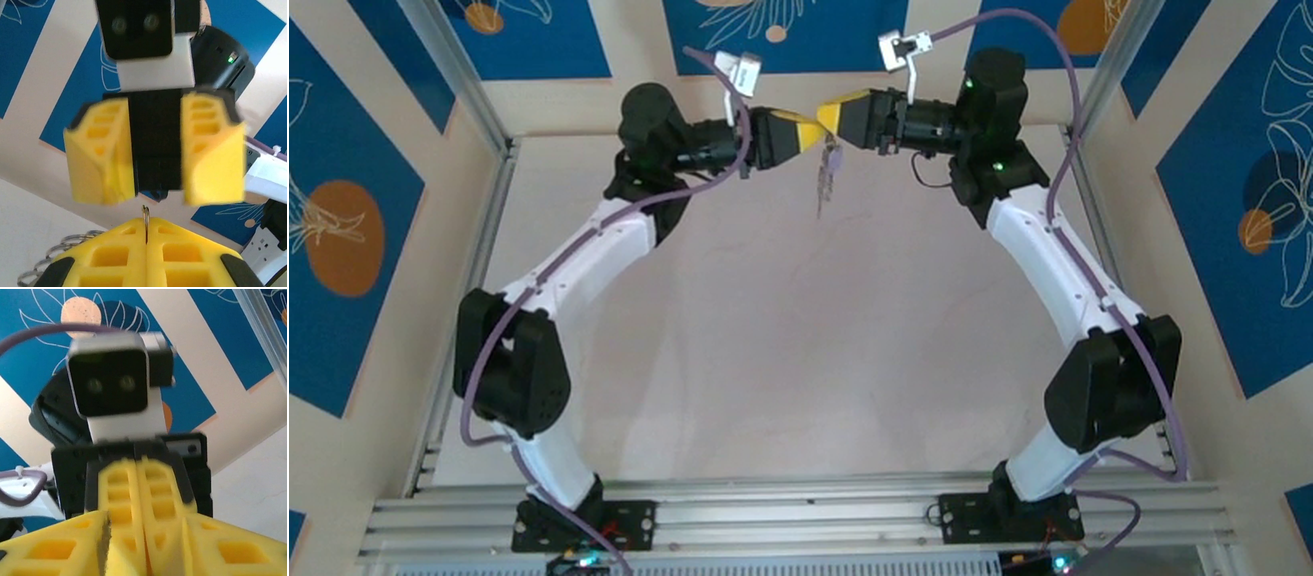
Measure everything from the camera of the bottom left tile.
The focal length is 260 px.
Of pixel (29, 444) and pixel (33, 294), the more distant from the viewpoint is pixel (29, 444).
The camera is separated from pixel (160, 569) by 95 millimetres.
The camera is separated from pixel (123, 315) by 667 millimetres.
